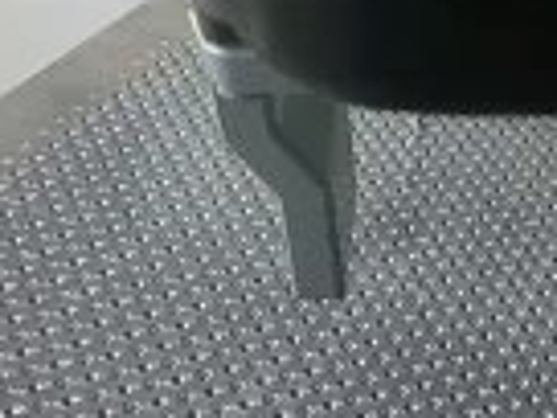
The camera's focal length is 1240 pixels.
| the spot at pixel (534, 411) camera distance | 687 mm |
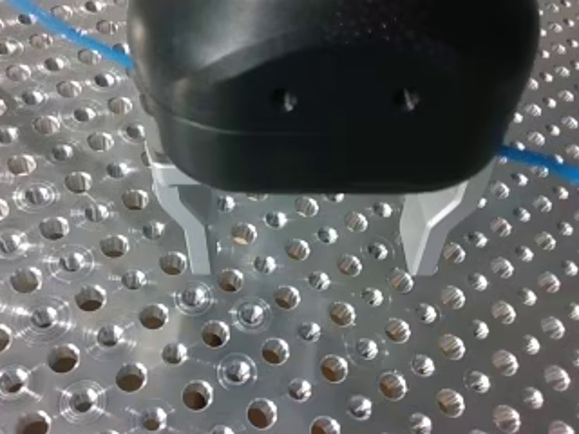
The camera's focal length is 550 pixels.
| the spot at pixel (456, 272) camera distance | 211 mm |
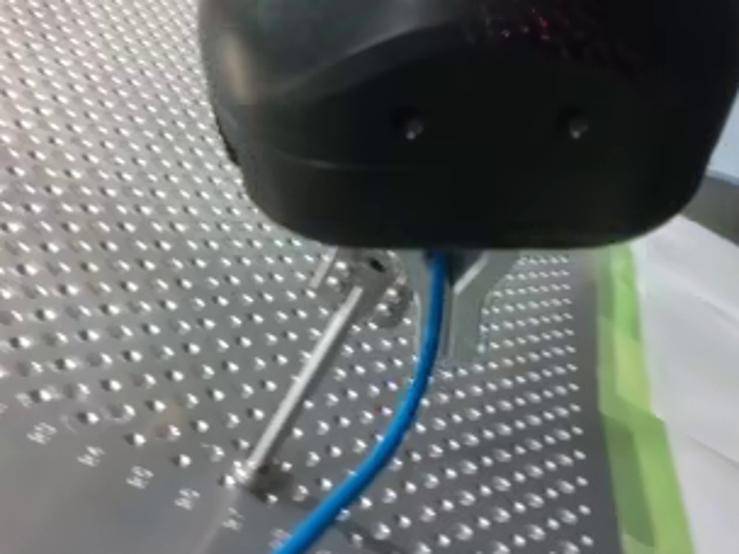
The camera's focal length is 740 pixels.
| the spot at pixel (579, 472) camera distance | 411 mm |
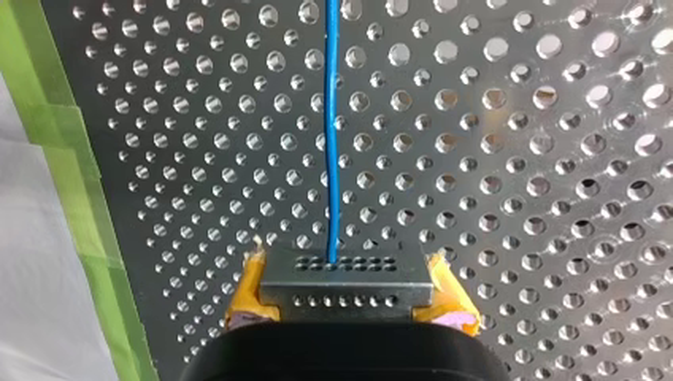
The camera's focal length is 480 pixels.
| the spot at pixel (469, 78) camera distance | 207 mm |
